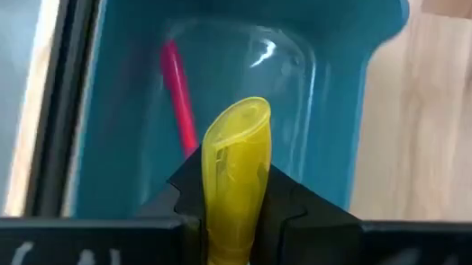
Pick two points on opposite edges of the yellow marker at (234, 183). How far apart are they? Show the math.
True size ≈ 1.6 cm
Endpoints: (203, 183), (266, 183)
Size in the image = 266 - 203 = 63 px
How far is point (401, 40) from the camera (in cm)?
20.7
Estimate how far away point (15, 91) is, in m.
1.119
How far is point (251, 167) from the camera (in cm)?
6.5
